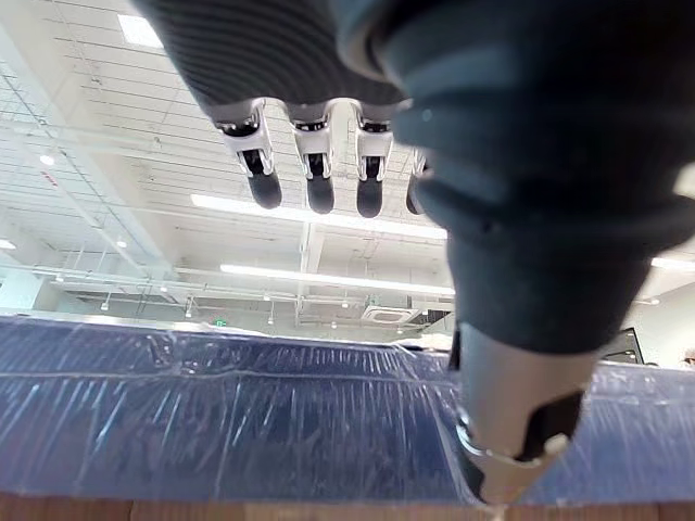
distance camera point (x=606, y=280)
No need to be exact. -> 2 in
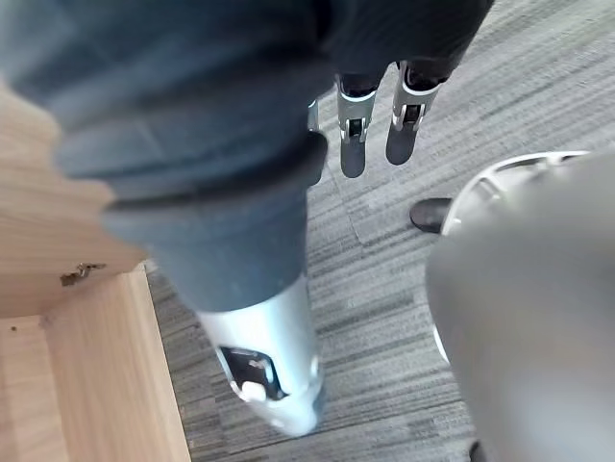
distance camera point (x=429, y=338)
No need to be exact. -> 22 in
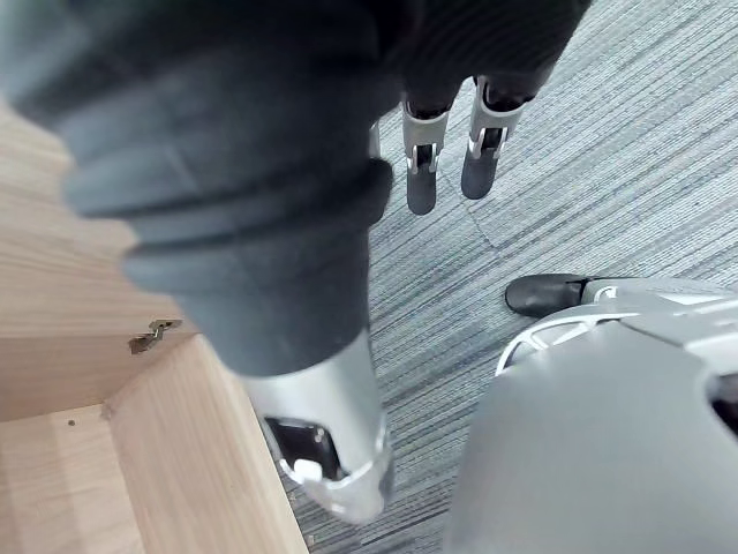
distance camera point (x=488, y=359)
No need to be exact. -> 23 in
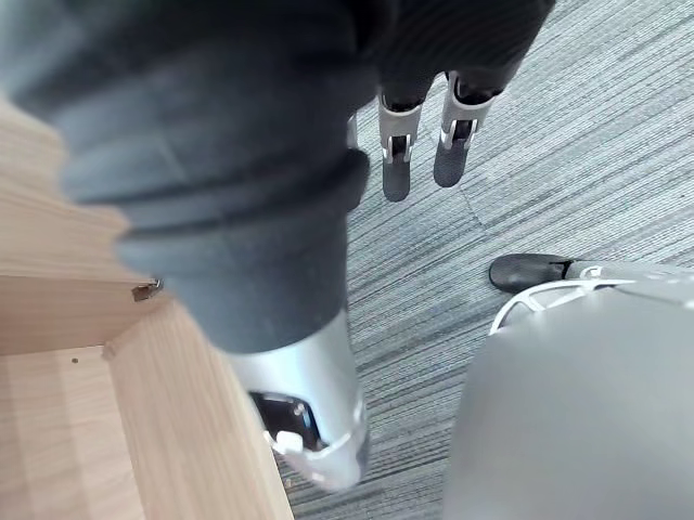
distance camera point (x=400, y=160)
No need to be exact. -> 7 in
